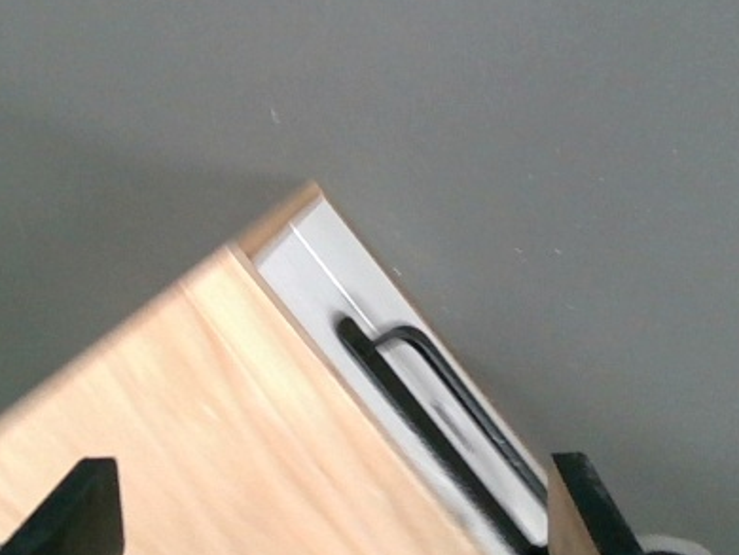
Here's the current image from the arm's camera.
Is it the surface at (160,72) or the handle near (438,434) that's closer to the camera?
the handle near (438,434)

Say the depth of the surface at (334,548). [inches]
about 14.9 in

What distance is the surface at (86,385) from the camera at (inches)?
about 14.6 in

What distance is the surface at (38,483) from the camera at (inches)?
about 15.4 in

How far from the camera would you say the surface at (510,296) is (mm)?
about 552 mm

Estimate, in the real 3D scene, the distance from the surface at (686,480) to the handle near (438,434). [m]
about 0.279 m

